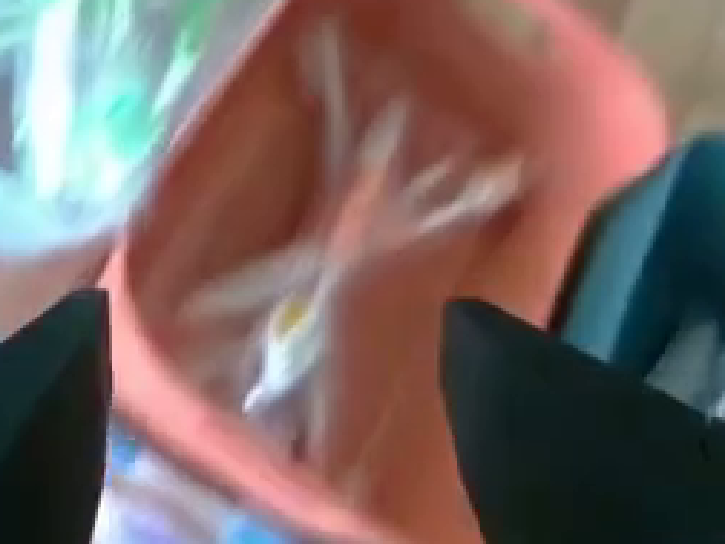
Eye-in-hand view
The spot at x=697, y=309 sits 45.0 cm from the camera.
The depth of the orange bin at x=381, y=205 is 33.6 cm.
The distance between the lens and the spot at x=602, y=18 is 49.1 cm.
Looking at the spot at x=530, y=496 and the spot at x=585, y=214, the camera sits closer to the spot at x=530, y=496.
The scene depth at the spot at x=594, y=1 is 49.0 cm.
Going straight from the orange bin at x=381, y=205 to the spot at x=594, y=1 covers 22.1 cm.
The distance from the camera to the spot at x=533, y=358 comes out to 9.0 cm.
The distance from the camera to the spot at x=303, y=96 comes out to 36.4 cm.
